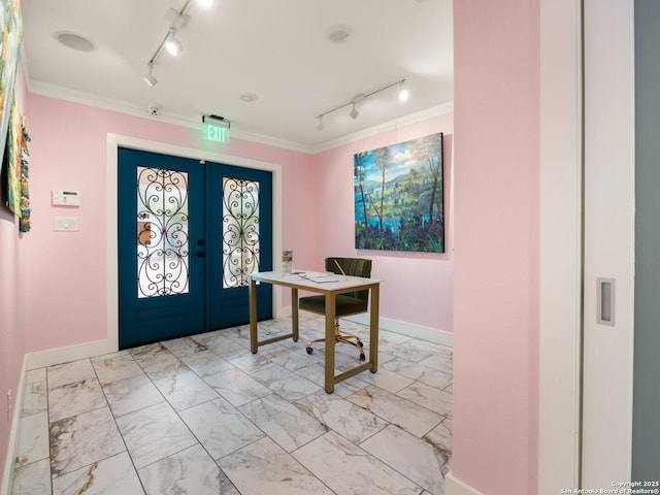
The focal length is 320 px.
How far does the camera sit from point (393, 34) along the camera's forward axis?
225 cm

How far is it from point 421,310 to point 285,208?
95.2 inches

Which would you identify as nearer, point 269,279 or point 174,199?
point 269,279

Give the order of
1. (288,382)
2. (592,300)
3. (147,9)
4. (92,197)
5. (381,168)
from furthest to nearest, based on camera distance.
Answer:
(381,168), (92,197), (288,382), (147,9), (592,300)

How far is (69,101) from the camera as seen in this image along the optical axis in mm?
3078

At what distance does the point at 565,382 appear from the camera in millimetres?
1094

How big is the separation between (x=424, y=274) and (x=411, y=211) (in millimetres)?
762

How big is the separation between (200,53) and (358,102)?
5.24 ft

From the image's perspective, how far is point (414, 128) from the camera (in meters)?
3.79

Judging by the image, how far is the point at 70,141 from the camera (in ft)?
10.1

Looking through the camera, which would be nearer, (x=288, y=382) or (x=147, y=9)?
(x=147, y=9)

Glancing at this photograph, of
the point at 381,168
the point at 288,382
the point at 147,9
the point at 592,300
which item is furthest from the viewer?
the point at 381,168

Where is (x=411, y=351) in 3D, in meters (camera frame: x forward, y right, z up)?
(3.38, 0.88, -1.11)

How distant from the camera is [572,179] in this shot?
108cm

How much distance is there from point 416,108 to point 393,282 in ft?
6.86

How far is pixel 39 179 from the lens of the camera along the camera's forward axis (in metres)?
2.91

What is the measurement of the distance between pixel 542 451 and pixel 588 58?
1380mm

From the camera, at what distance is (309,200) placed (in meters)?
5.07

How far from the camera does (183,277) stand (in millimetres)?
3846

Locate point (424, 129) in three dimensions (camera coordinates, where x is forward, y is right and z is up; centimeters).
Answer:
(369, 110, 138)

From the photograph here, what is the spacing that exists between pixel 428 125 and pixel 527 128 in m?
2.69

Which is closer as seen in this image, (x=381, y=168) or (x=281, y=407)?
(x=281, y=407)

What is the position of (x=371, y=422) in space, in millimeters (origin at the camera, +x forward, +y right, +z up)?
(2064, 273, -1142)
